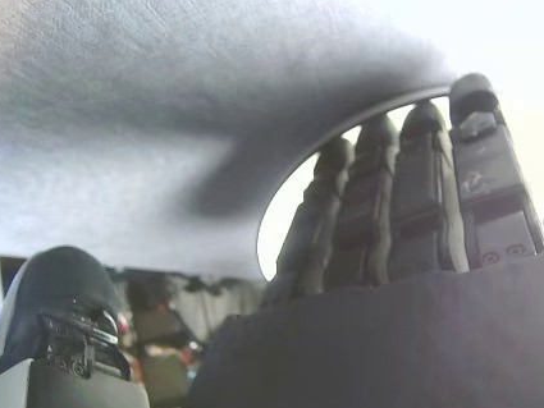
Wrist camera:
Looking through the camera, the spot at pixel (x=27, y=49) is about 11.4cm away.
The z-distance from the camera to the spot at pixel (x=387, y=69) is 16.2cm.
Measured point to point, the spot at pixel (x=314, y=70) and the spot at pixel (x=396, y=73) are 3.8cm apart.
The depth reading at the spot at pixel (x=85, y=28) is 11.1cm.
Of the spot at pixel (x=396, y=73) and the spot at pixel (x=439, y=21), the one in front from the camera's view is the spot at pixel (x=439, y=21).
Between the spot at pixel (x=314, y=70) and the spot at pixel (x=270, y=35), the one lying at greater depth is the spot at pixel (x=314, y=70).
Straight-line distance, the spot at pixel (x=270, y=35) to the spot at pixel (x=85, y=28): 5.0cm.
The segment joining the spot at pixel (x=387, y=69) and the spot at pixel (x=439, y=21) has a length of 2.7cm.
